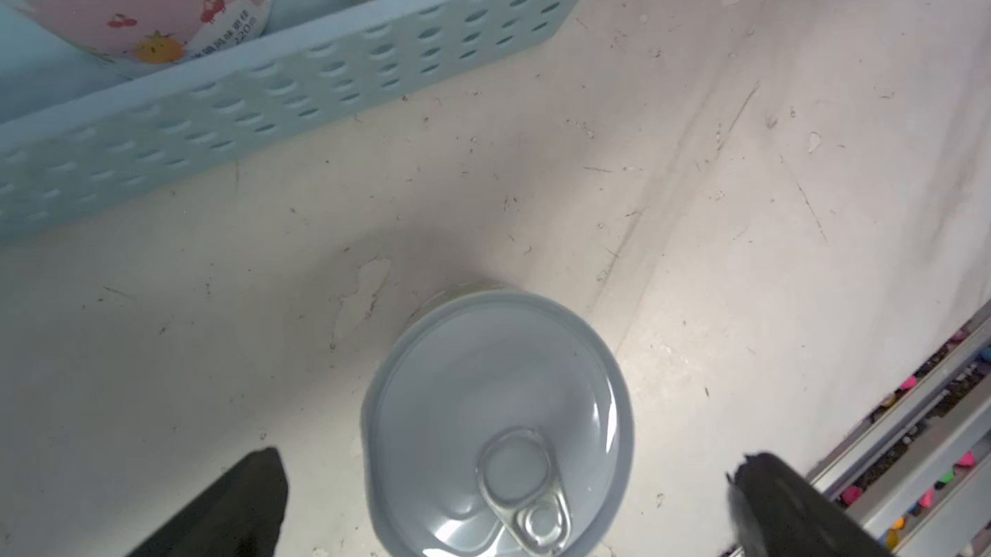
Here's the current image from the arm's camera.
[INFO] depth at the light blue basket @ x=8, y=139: 0.094 metres
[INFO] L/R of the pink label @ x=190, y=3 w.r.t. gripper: left
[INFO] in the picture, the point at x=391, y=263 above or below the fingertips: above
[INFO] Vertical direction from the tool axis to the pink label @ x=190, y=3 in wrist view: up
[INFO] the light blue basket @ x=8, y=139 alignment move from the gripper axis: left: 0.102 metres, up: 0.058 metres
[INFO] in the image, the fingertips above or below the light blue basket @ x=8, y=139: below
